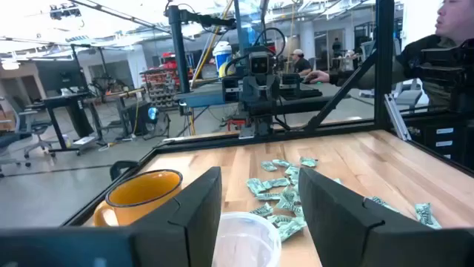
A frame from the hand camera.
With only rightward moves allowed in the camera's view, which of the stray sachet seen at [424, 216] or the translucent bin cup seen at [247, 241] should be moved to close the gap between them?
1) the stray sachet
2) the translucent bin cup
2
To separate the stray sachet seen at [424, 216] from the translucent bin cup seen at [247, 241] by inserting the gripper between them, on which side of the stray sachet seen at [424, 216] does it enter in the image, left or right?
1) right
2) left
2
